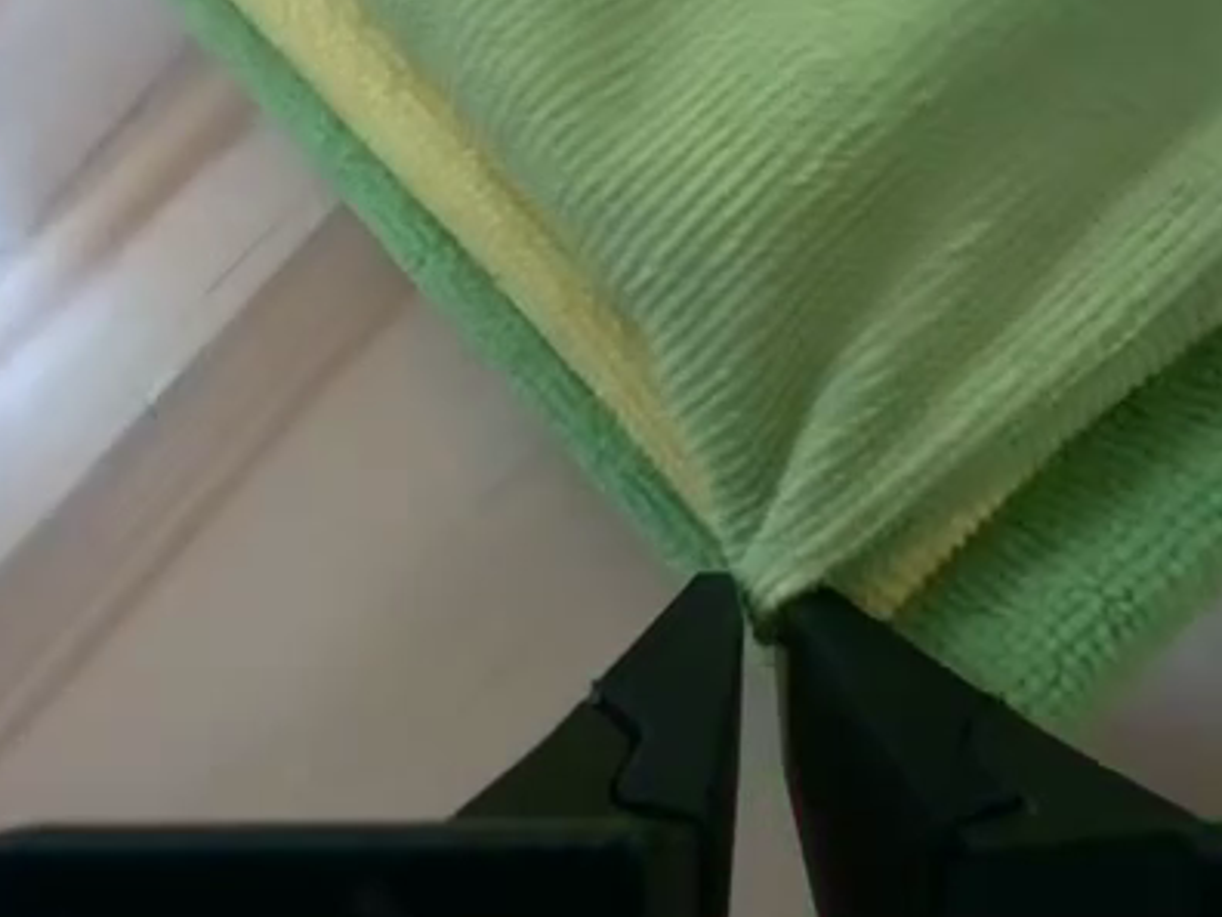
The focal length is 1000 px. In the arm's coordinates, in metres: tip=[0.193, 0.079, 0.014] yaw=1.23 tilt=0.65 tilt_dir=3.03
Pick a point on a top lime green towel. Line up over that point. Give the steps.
Top lime green towel: at (754, 548)
Spot straight below the gripper: (769, 632)
Offset right in the picture: about 0.000 m
Offset up in the picture: about 0.005 m
Picture right, in the arm's axes = (cos(yaw), sin(yaw)) = (cos(1.23), sin(1.23)) = (0.334, 0.942)
Picture up, in the arm's axes = (-sin(yaw), cos(yaw)) = (-0.942, 0.334)
Move = offset right * picture right + offset up * picture up = 0.000 * (0.334, 0.942) + 0.005 * (-0.942, 0.334) = (-0.005, 0.002) m
New position = tip + move = (0.193, 0.079) + (-0.005, 0.002) = (0.188, 0.081) m
Length of the move = sqrt((-0.005)^2 + 0.002^2) = 0.005 m
Already lined up (within 0.02 m)? 0.005 < 0.02, so yes
